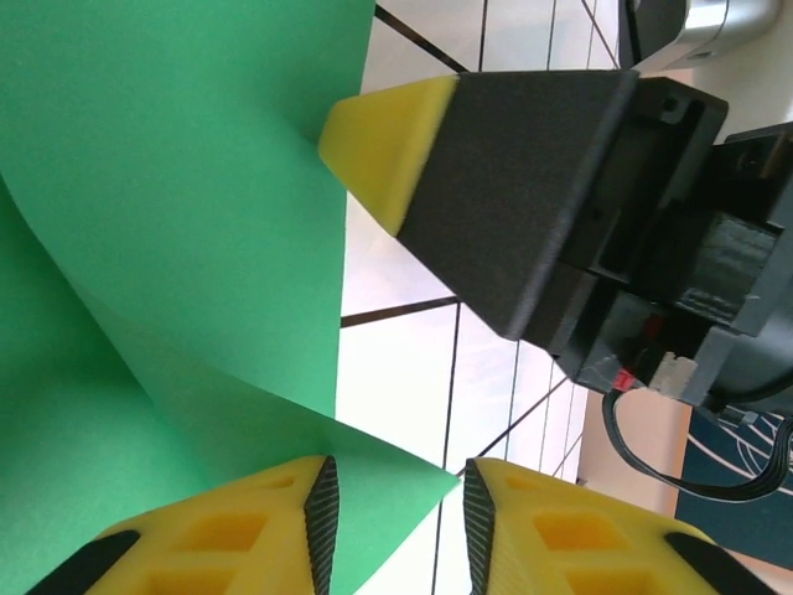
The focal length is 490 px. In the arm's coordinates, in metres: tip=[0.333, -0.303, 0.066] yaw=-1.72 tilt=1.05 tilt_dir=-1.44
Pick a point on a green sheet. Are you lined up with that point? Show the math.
Green sheet: pixel (161, 124)
Where the gripper would land if lowered straight down: (311, 447)
Offset right in the image ≈ -0.006 m
Offset up in the image ≈ 0.068 m
Image right, in the arm's axes = (cos(yaw), sin(yaw)) = (cos(-1.72), sin(-1.72)) = (-0.149, -0.989)
Image up, in the arm's axes = (-sin(yaw), cos(yaw)) = (0.989, -0.149)
Move = offset right × image right + offset up × image up = -0.006 × (-0.149, -0.989) + 0.068 × (0.989, -0.149) = (0.068, -0.004) m
Goal = tip + move = (0.333, -0.303) + (0.068, -0.004) = (0.401, -0.307) m
Length of the move = √(0.068² + (-0.004)²) = 0.068 m
Lined up (within 0.02 m)? 0.068 ≥ 0.02, so no
